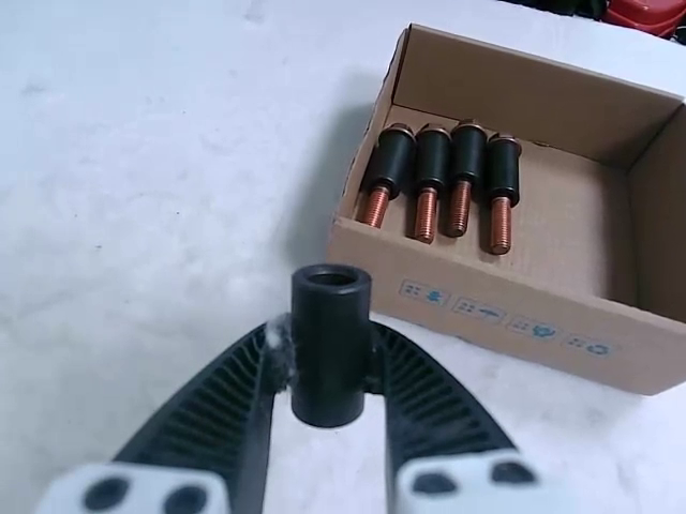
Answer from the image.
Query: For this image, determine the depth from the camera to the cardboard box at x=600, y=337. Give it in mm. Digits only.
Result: 174
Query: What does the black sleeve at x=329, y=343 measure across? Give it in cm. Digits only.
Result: 2.0
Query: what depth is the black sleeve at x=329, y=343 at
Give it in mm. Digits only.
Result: 116
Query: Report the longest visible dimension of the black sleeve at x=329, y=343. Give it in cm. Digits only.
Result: 4.2
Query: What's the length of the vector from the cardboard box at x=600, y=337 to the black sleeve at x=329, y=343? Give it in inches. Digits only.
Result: 4.4
